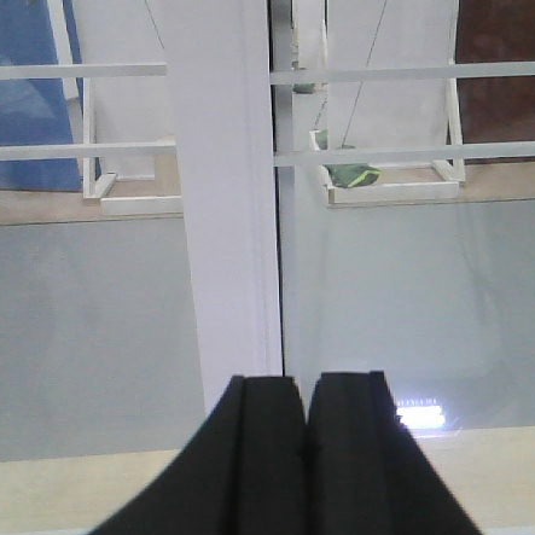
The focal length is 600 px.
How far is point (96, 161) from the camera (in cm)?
52.8
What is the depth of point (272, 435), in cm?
9.4
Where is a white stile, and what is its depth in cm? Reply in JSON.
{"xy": [228, 217], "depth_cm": 49.6}
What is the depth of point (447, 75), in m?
0.483
